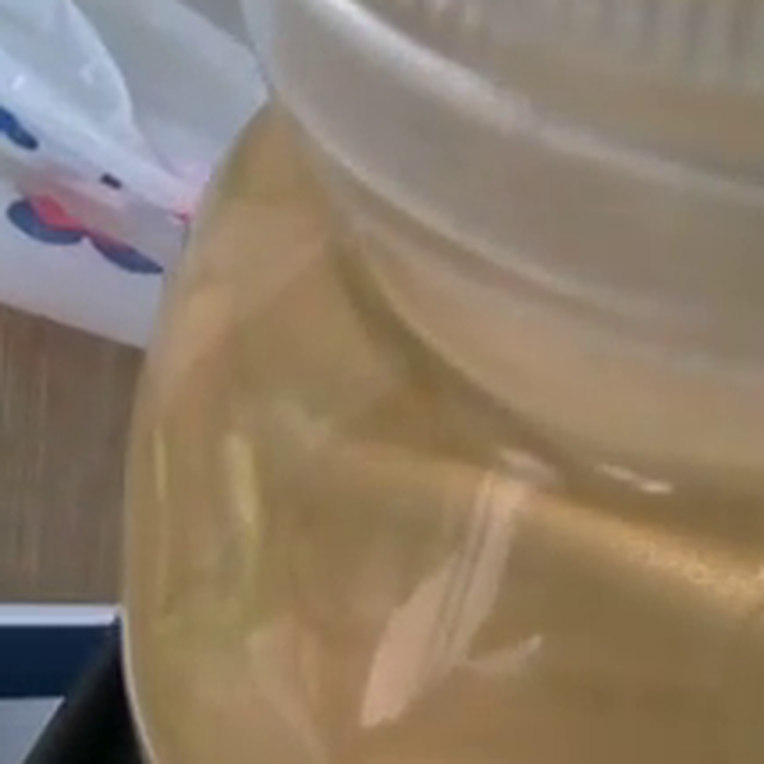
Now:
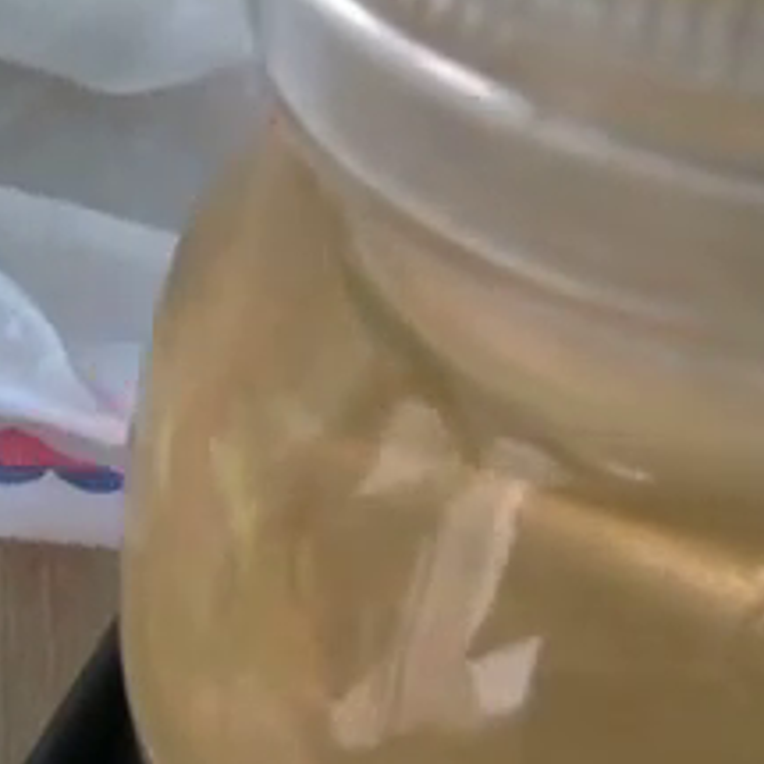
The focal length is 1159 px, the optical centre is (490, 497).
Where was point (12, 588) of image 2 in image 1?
[12, 366]
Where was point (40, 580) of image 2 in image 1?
[40, 365]
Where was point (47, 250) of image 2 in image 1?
[118, 14]
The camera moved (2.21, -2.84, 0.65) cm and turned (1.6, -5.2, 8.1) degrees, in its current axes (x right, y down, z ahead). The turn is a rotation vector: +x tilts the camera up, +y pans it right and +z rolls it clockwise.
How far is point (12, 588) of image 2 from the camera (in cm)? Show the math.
In image 1: (12, 366)
Lens distortion: small
With the camera's turn undone = (12, 366) rotated by (-1.6, 5.2, -8.1) degrees = (121, 461)
Parallax in y = 461 - 588 = -127 px
Pixels from centre = 461 - 497 = -36 px
Depth = (focal length × move down - pixels from centre × move ahead) / parallax = (1159 × (-2.84) - (-36) × 0.65) / (-127) = (-3291.56 - (-23.4)) / (-127) = -3268.16 / (-127) = 25.7 cm
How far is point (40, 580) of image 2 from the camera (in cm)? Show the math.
In image 1: (40, 365)
Lens distortion: small
With the camera's turn undone = (40, 365) rotated by (-1.6, 5.2, -8.1) degrees = (146, 456)
Parallax in y = 456 - 580 = -124 px
Pixels from centre = 456 - 497 = -41 px
Depth = (focal length × move down - pixels from centre × move ahead) / parallax = (1159 × (-2.84) - (-41) × 0.65) / (-124) = (-3291.56 - (-26.65)) / (-124) = -3264.91 / (-124) = 26.3 cm
